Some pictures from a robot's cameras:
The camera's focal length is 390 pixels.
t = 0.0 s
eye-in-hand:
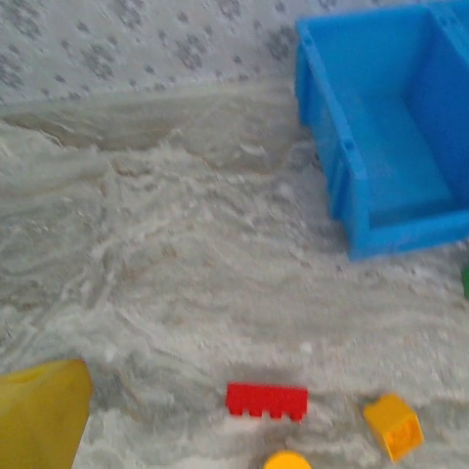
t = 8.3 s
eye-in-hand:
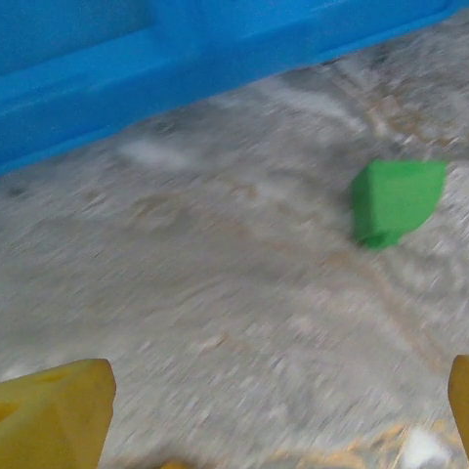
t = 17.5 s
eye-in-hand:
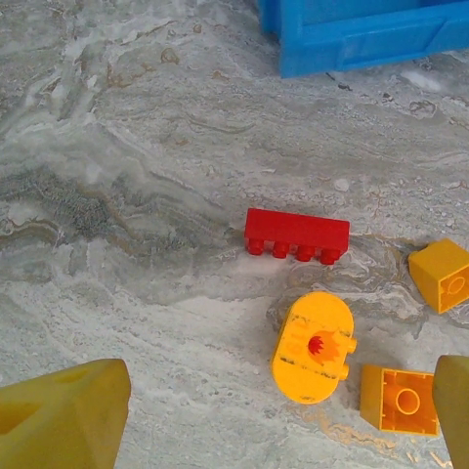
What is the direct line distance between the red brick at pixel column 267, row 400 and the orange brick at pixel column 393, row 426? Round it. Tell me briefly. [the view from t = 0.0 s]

10 cm

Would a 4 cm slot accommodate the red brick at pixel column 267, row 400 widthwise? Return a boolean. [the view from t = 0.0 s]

true

